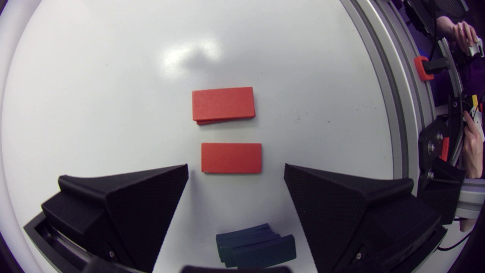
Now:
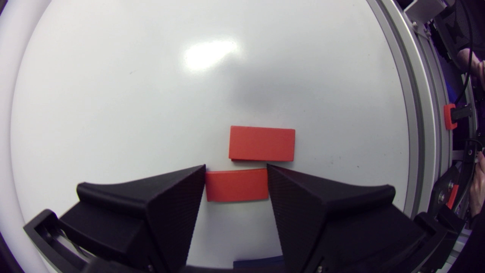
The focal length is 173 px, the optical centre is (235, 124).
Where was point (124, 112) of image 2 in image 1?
[101, 99]
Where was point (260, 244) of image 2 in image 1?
[240, 212]
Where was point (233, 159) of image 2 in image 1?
[198, 121]
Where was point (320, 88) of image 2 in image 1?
[275, 51]
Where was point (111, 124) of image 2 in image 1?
[92, 113]
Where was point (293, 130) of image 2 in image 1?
[250, 88]
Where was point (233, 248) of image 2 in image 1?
[213, 219]
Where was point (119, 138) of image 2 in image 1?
[99, 124]
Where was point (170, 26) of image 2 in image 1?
[138, 20]
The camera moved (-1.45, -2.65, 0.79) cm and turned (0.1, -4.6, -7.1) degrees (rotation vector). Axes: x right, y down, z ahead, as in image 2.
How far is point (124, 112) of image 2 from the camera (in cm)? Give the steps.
In image 1: (101, 99)
Lens distortion: too large to triangulate
Depth by eye ≈ 12.4 cm
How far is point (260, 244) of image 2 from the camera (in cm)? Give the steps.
In image 1: (240, 212)
Lens distortion: too large to triangulate
Depth by eye ≈ 10.9 cm
